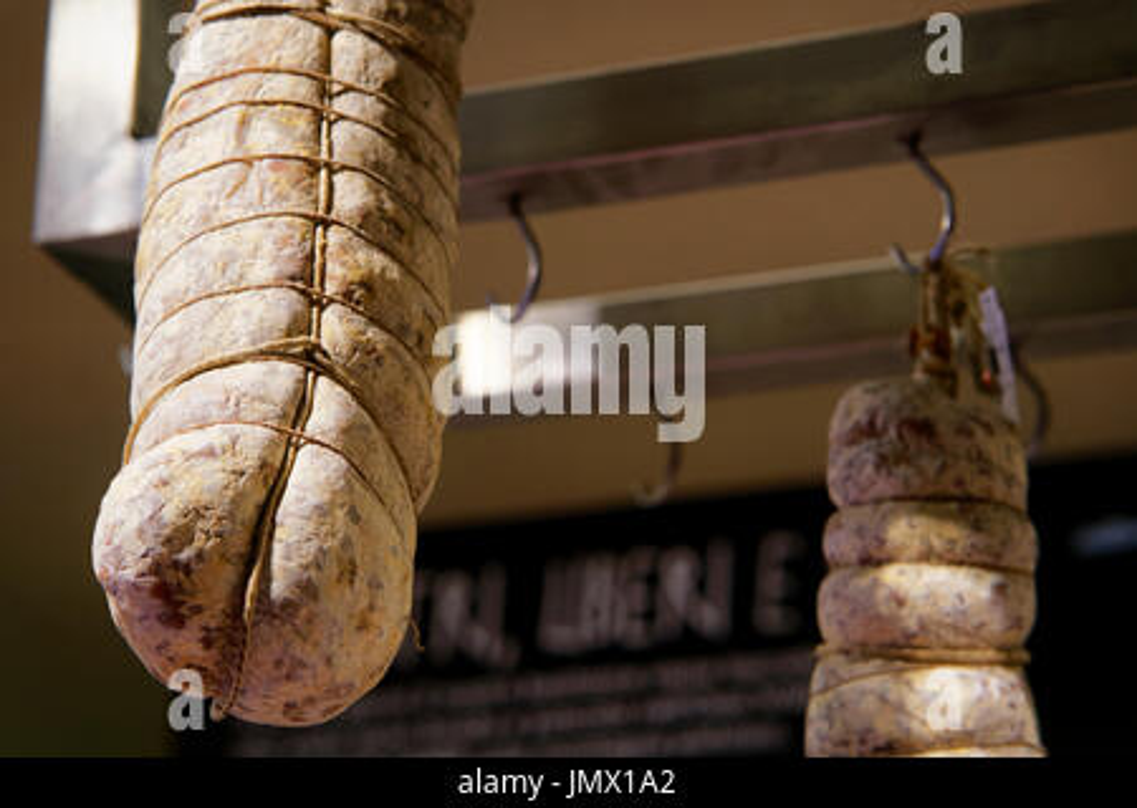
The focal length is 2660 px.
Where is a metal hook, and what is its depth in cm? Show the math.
Location: (946, 210)
Endpoints: (918, 132), (933, 271)
Size in the image = sqrt((933 - 918)^2 + (271 - 132)^2) = 140 px
Actual size: about 6.5 cm
Distance from the camera = focal length * actual size / size in the image = 2660 * 6.5 / 140 = 123.5 cm
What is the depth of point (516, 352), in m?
1.499
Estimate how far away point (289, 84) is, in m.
0.908
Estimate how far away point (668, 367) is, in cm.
148.9
